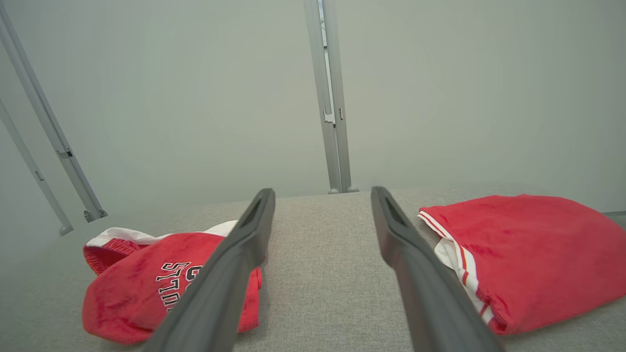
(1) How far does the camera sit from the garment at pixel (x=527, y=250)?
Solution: Around 251 millimetres
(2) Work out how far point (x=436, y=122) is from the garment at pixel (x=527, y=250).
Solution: Around 550 millimetres
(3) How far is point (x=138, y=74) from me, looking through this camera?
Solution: Around 774 millimetres
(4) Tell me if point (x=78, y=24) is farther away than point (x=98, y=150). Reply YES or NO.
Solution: NO
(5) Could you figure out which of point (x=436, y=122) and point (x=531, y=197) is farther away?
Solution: Point (x=436, y=122)
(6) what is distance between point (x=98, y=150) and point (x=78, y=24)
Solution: Around 433 millimetres
